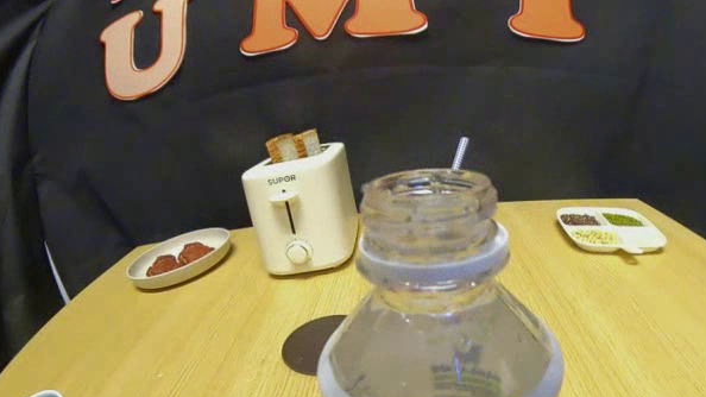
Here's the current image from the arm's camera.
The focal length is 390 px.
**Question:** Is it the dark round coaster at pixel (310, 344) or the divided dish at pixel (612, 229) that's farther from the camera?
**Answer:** the divided dish

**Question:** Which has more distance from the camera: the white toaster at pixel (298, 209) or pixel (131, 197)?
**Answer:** pixel (131, 197)

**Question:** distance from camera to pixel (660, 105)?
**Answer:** 0.579 m

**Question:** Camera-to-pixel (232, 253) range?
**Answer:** 0.671 m

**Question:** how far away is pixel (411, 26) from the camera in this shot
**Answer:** 0.646 m

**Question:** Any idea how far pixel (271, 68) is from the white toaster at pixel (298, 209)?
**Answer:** 0.412 m

